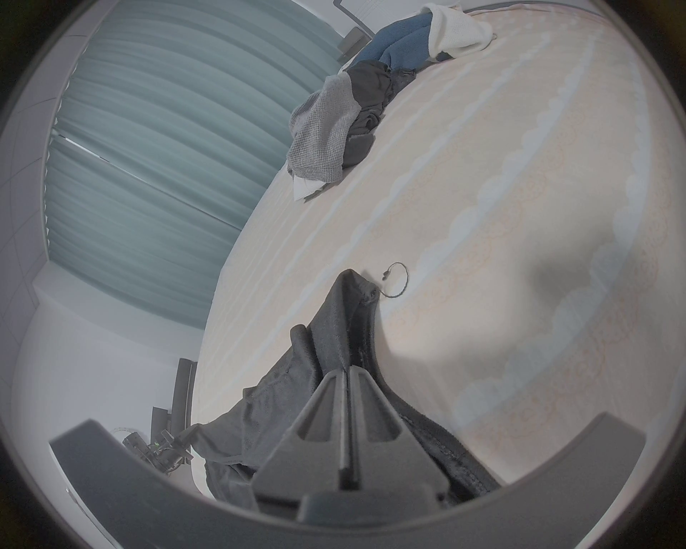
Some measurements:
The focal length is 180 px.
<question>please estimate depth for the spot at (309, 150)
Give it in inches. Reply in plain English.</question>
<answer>The spot at (309, 150) appears at a camera distance of 8.6 inches.</answer>
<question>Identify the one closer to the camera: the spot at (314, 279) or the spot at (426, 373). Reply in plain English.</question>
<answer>For the spot at (314, 279) versus the spot at (426, 373), closer to the camera is the spot at (426, 373).</answer>
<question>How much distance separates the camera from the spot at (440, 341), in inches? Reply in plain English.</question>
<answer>From the viewpoint of this photo, the spot at (440, 341) is 3.4 inches away.</answer>
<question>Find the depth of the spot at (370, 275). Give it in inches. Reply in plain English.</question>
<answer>From the viewpoint of this photo, the spot at (370, 275) is 5.6 inches away.</answer>
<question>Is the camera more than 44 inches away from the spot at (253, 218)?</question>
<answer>no</answer>
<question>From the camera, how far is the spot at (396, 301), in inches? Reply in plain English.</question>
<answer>The distance between the lens and the spot at (396, 301) is 4.6 inches.</answer>
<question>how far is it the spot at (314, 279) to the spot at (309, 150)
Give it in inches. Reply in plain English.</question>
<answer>A string stretched from the spot at (314, 279) to the spot at (309, 150) would measure 6.9 inches.</answer>
